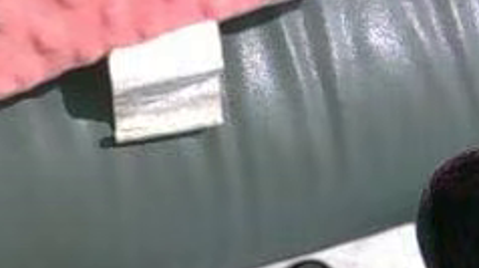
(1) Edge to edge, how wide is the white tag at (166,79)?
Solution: 1.7 inches
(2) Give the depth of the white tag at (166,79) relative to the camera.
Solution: 12.3 inches
